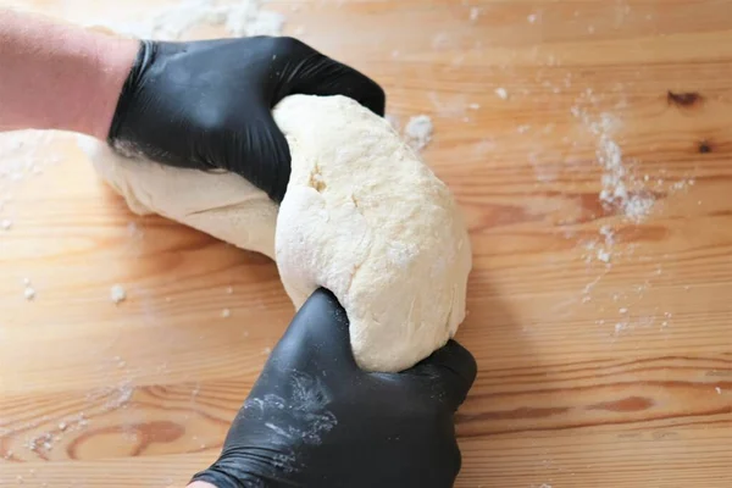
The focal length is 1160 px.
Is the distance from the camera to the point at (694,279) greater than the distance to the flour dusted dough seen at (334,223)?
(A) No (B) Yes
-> B
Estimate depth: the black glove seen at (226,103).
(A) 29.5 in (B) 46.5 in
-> A
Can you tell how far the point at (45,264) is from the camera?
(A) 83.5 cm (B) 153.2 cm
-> A
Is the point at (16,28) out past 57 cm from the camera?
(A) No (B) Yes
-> B
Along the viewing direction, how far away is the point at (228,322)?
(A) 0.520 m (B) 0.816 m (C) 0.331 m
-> B
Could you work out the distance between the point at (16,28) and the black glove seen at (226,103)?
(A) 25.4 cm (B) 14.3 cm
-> B
